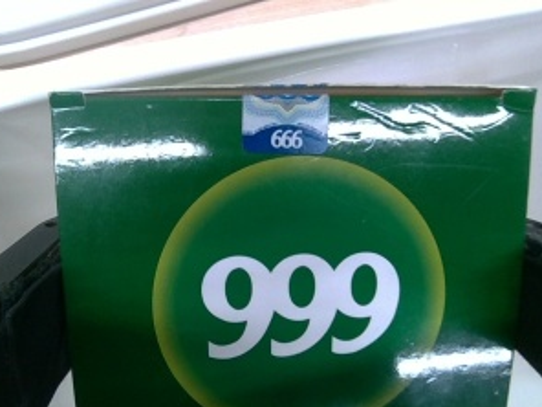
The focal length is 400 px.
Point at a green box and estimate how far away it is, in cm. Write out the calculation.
Pixel: (293, 217)
Edges: (63, 263), (519, 263)
Span in the image = 519 - 63 = 456 px
True span ≈ 8.5 cm
Distance from the camera = focal length × true span / span in the image = 400 × 8.5 / 456 = 7.5 cm
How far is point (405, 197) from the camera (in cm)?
7.1
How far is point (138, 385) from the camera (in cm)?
7.4
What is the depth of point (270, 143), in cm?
6.8
